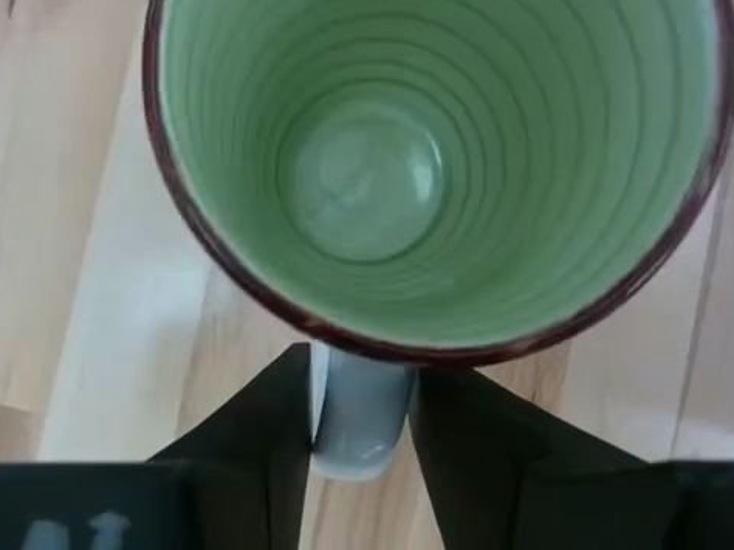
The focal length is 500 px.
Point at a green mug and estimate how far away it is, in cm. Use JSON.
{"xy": [440, 152], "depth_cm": 15.2}
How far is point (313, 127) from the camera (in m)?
0.152
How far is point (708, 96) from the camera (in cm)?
7.5
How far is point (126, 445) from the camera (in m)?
0.169
